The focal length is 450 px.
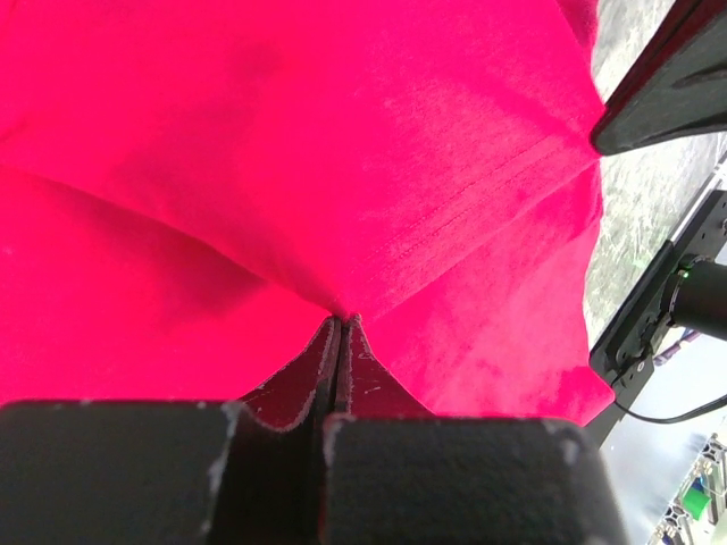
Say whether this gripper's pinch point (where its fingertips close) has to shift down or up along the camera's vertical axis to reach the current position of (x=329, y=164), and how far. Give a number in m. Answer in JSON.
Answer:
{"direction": "up", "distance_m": 0.056}

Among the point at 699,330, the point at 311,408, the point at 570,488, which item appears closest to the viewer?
the point at 570,488

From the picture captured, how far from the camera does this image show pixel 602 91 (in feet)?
0.891

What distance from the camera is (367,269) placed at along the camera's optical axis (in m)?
0.160

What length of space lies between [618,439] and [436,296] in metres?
0.353

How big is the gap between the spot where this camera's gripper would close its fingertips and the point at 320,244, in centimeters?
3.0

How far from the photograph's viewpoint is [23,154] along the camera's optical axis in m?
0.119

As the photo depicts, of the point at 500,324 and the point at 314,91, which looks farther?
the point at 500,324

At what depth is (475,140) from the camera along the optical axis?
172 millimetres

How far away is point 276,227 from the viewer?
152 millimetres

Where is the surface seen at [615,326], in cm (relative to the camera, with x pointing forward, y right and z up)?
(37.6, 21.6, -4.4)

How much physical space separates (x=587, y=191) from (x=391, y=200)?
0.165m

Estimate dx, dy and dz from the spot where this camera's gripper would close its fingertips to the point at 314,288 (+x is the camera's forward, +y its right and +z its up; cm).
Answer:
(0.8, -1.1, 1.3)

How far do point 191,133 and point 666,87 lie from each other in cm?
16.8

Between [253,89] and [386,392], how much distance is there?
0.348 ft

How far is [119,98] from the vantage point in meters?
0.127

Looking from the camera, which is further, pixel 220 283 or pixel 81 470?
pixel 220 283

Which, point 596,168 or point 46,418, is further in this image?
point 596,168

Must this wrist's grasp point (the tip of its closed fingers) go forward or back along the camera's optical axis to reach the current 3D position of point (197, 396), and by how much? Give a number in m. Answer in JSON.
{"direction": "forward", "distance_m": 0.022}

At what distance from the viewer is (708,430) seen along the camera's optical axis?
2.196 ft

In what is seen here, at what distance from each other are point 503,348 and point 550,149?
14.2 centimetres

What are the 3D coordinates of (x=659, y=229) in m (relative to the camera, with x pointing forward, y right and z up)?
(0.375, 0.254, 0.039)

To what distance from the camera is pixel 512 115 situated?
176 mm

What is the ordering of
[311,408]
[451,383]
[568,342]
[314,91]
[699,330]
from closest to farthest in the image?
[311,408] < [314,91] < [451,383] < [568,342] < [699,330]

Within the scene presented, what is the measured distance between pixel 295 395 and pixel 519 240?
20.2 cm

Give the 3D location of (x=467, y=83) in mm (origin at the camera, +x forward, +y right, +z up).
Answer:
(167, 40, 72)

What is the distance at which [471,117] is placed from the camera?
17.0cm
